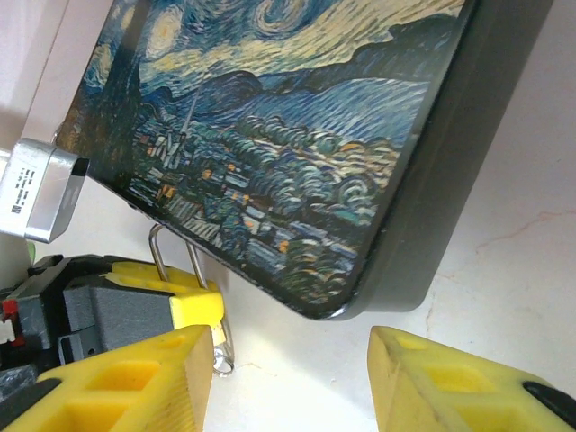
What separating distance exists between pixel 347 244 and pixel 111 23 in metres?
0.231

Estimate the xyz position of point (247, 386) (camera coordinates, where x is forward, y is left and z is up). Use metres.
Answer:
(0.210, 0.023, -0.103)

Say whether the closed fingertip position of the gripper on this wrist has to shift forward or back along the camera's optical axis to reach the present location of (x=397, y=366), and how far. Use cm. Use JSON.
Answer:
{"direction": "back", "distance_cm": 2.3}

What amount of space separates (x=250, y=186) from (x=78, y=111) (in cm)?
17.8

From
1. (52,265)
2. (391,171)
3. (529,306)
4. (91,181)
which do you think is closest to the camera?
(391,171)

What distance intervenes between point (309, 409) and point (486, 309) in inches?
4.01

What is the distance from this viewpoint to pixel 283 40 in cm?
13.3

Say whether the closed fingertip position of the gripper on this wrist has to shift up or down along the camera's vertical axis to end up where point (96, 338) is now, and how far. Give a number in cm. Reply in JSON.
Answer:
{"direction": "down", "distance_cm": 2.4}

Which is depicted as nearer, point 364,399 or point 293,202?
point 293,202

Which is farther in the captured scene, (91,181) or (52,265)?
(91,181)

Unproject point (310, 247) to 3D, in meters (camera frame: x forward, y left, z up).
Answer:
(0.106, -0.007, -0.010)

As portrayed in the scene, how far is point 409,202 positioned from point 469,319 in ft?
0.276

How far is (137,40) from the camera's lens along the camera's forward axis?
0.677 feet

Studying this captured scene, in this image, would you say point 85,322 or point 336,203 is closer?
point 336,203

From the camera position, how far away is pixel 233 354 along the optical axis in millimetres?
220

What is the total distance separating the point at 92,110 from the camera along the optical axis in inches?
8.83

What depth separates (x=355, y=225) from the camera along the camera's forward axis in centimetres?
9.9

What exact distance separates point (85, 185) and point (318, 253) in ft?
1.225

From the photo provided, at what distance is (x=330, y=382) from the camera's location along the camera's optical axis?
0.180m

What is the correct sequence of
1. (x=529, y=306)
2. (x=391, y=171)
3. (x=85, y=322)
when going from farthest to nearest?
(x=85, y=322) > (x=529, y=306) > (x=391, y=171)

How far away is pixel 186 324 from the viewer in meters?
0.176

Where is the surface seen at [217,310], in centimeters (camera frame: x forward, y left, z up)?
(19.8, 3.8, -5.4)

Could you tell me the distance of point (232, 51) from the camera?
15.1 cm

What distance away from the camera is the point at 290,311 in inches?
8.06

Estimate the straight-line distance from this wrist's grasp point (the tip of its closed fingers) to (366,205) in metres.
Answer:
0.042

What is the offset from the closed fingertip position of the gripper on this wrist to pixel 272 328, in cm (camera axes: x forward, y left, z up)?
(11.5, 0.9, -3.3)

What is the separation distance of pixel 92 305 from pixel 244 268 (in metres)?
0.089
